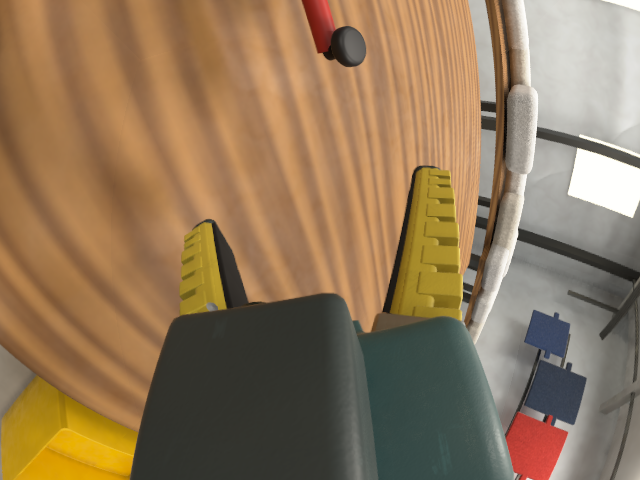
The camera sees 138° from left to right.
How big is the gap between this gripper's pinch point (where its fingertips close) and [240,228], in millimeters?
95

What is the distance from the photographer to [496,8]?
3.018ft

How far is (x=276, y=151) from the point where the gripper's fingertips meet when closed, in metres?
0.10

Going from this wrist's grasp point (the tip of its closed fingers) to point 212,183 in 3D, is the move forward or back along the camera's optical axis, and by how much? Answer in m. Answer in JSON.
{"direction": "forward", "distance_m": 0.041}

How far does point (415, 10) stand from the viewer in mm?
296

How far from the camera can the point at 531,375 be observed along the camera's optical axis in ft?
8.11

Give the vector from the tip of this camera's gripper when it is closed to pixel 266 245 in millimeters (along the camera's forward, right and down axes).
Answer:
(96, -46, 19)

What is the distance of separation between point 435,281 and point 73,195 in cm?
19.1

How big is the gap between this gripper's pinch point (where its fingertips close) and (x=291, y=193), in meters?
0.11

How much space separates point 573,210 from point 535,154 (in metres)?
1.17

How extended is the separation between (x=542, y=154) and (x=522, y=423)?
371.2 cm

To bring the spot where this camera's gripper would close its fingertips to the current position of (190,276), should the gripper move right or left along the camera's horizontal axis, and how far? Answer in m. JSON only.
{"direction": "left", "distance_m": 0.053}

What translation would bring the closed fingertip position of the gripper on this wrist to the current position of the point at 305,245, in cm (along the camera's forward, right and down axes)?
(13.3, -1.2, 2.0)

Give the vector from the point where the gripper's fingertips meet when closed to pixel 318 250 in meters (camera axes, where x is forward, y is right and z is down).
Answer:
(0.151, 0.001, 0.026)

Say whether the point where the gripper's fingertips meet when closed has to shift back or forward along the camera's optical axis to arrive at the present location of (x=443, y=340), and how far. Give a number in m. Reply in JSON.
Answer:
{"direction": "back", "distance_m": 0.096}

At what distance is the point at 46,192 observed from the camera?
9.7cm

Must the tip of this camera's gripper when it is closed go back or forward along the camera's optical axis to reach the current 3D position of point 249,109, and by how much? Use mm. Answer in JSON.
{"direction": "forward", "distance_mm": 42}

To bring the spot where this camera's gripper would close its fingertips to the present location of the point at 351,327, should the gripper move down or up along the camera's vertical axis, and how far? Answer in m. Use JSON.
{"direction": "down", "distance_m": 0.026}

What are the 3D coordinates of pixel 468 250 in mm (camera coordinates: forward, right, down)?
(995, 621, 44)

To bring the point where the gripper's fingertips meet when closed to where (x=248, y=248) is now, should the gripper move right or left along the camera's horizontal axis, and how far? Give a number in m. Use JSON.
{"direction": "left", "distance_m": 0.059}
